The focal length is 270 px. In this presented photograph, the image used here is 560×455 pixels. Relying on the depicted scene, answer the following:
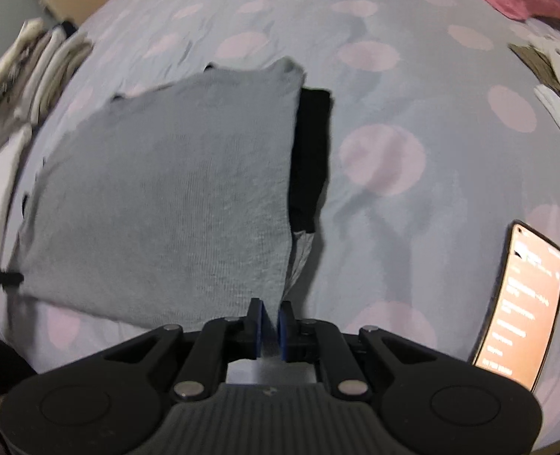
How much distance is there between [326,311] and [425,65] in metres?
0.29

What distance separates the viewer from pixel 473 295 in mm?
167

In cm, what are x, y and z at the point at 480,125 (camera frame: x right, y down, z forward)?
(20.1, -10.5, 21.3)

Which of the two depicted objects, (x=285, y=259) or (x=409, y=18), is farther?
(x=409, y=18)

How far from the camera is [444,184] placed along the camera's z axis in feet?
0.66

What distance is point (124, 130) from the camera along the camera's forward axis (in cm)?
29.6

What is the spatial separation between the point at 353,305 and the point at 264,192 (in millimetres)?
107

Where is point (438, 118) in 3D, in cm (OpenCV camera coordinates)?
(15.4, -10.8, 22.5)

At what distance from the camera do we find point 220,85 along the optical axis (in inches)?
11.15

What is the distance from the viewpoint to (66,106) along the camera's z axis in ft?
1.34

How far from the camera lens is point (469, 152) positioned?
206mm

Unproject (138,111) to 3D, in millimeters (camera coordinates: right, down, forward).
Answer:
(-181, -152, 305)

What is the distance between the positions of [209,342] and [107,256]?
209mm

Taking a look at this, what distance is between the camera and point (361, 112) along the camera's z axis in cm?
24.3

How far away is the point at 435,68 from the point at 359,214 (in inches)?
8.65

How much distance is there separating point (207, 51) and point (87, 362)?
420 millimetres

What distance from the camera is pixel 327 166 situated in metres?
0.23

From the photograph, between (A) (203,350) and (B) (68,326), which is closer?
(A) (203,350)

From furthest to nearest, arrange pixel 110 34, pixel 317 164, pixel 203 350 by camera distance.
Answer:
pixel 110 34 → pixel 317 164 → pixel 203 350

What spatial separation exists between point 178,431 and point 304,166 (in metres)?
0.21

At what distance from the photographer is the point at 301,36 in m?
0.31

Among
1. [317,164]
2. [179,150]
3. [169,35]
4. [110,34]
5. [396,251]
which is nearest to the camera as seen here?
[396,251]

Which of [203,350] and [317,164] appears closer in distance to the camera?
[203,350]
